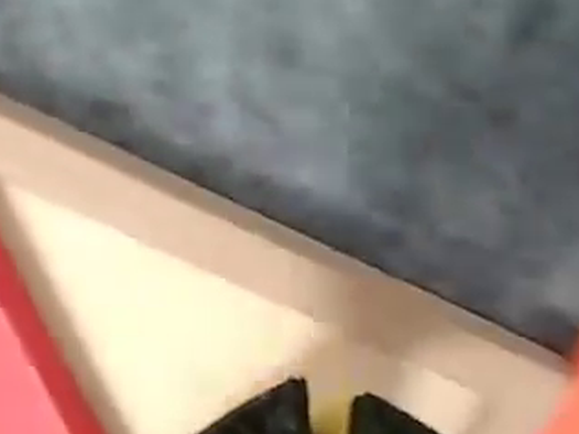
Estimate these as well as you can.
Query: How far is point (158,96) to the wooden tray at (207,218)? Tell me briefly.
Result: About 2.1 centimetres apart.
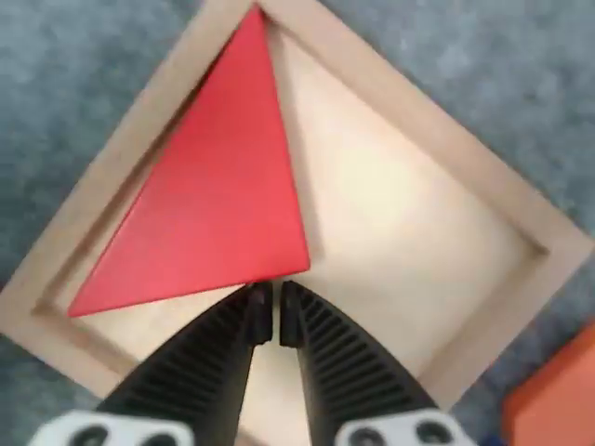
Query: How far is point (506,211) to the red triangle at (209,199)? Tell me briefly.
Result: About 8.1 centimetres apart.
